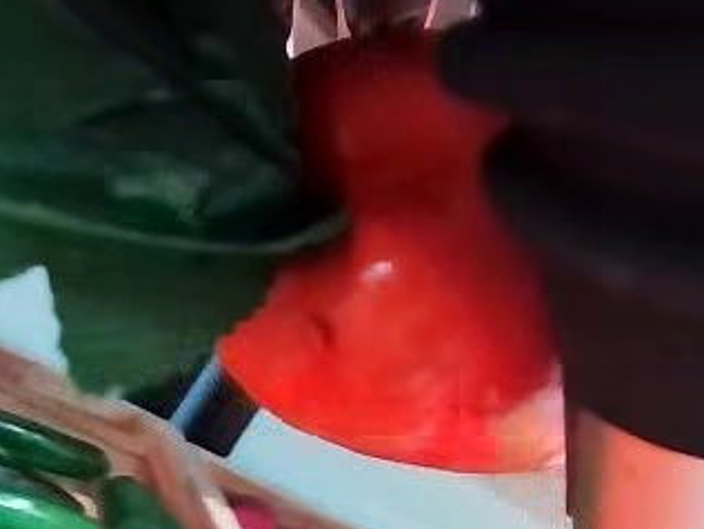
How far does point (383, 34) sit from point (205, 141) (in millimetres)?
32

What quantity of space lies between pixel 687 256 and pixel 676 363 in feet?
0.063

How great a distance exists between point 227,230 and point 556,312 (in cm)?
5.2

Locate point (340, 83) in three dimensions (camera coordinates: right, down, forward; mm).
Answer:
(-2, -28, 109)

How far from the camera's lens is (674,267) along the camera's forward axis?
0.075 m

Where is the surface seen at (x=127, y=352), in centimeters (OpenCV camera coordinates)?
(-3.8, 1.5, 11.3)

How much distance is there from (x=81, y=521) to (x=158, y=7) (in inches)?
14.98

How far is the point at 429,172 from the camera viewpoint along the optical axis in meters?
0.105

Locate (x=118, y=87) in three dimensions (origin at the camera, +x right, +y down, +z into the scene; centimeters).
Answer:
(-3.5, -2.6, 10.4)

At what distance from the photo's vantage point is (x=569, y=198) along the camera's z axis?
0.269ft

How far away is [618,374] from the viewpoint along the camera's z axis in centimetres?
9.2

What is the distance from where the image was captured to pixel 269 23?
10.0cm

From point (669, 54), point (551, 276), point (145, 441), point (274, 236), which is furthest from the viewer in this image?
point (145, 441)

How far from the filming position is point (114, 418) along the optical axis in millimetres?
561

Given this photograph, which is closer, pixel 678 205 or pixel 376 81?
pixel 678 205

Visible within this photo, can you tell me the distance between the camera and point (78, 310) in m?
0.107

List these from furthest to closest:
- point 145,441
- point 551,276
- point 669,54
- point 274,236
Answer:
1. point 145,441
2. point 274,236
3. point 551,276
4. point 669,54

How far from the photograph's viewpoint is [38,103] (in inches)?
4.06

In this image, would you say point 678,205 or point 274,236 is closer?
point 678,205

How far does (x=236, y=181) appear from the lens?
0.350 feet

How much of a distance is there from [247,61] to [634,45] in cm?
5.7

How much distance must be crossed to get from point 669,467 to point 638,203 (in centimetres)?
4.4
